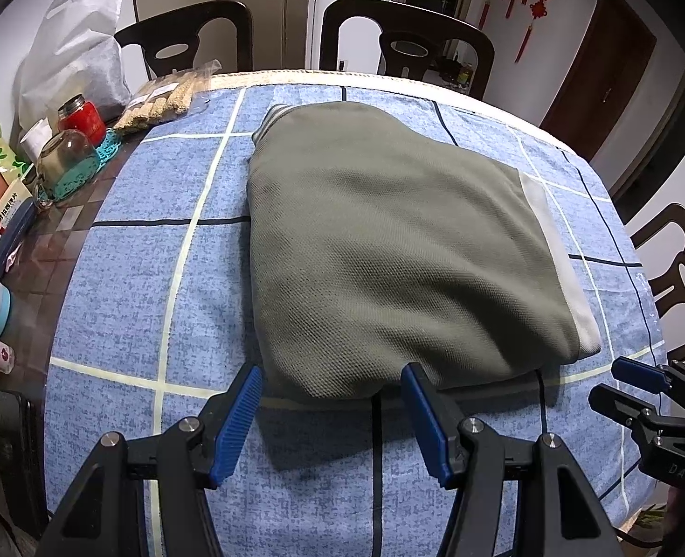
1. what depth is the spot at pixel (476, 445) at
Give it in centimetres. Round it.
6 centimetres
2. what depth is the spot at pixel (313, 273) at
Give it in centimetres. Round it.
14 centimetres
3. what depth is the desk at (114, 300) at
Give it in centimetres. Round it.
19 centimetres
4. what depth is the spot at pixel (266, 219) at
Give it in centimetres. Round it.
16 centimetres
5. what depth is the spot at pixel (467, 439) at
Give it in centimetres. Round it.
7 centimetres
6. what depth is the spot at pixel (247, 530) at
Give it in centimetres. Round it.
13 centimetres
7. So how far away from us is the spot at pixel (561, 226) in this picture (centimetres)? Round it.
32 centimetres
